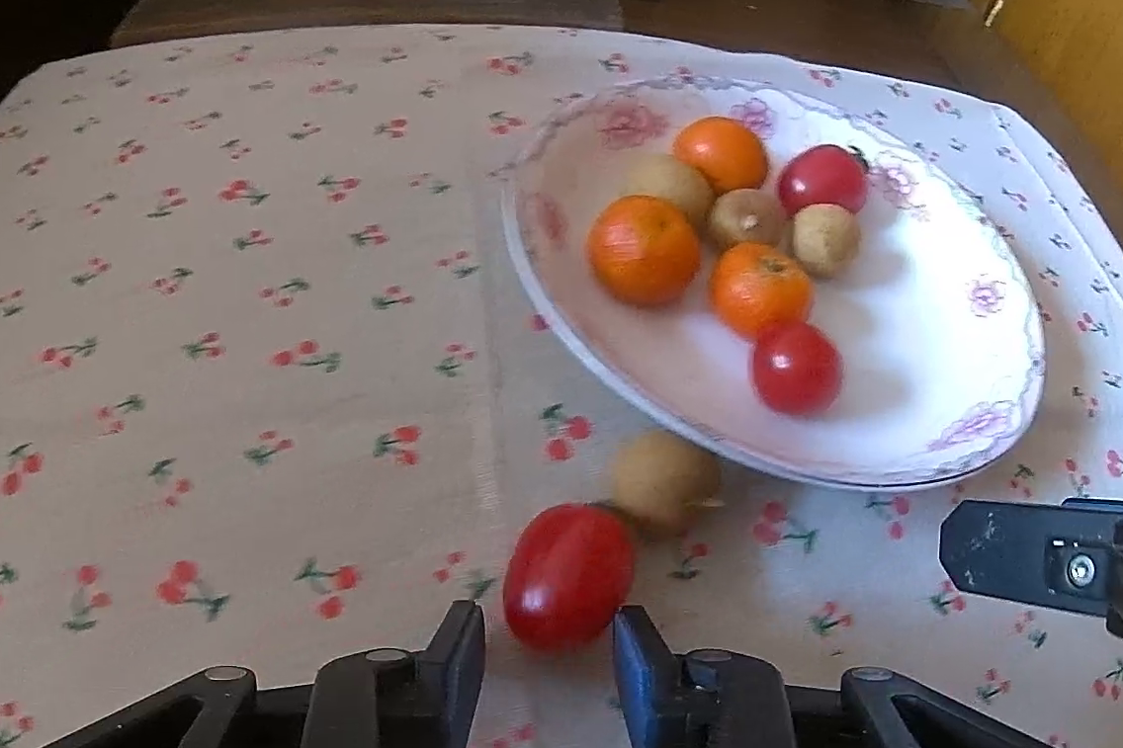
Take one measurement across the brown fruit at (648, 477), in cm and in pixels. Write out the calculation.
Real span ≈ 2.6 cm
Edge pixels: (614, 460), (706, 507)
Span in pixels = √((706 − 614)² + (507 − 460)²) = 103 px
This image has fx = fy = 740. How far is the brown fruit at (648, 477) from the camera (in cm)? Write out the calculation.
Depth = focal length × real span / span in pixels = 740 × 2.6 / 103 = 18.7 cm
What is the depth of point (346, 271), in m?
0.232
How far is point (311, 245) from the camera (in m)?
0.236
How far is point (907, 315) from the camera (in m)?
0.243
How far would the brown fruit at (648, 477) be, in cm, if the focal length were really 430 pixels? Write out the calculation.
Depth = focal length × real span / span in pixels = 430 × 2.6 / 103 = 10.9 cm
